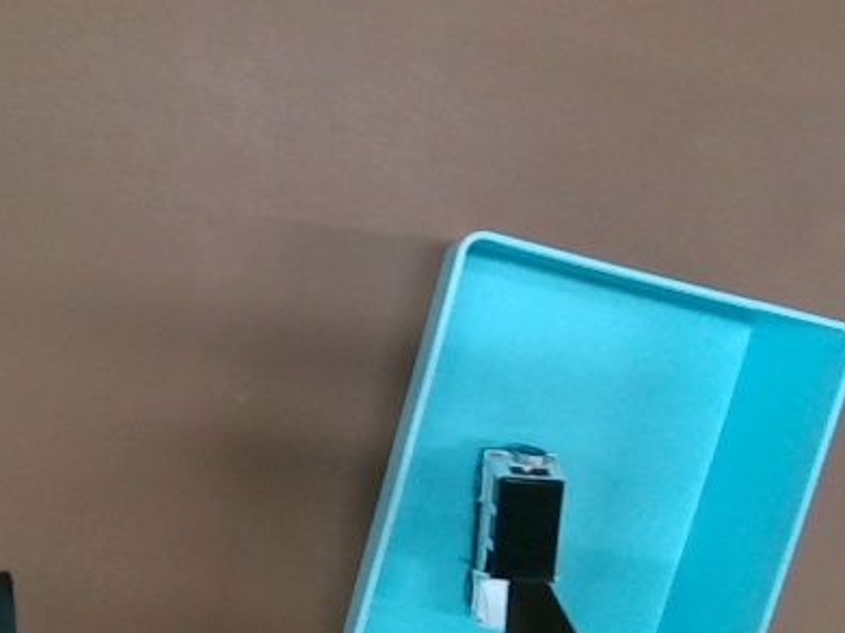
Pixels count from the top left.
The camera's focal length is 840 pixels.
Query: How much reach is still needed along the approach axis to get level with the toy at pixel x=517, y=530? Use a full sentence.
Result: The approach depth from the fingertips to the toy at pixel x=517, y=530 is about 35.7 centimetres.
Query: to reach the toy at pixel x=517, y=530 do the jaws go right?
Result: yes
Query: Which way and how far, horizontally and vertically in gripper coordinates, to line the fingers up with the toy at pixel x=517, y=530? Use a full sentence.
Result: It's 13.9 centimetres to the right and 13.2 centimetres down in the gripper's frame.
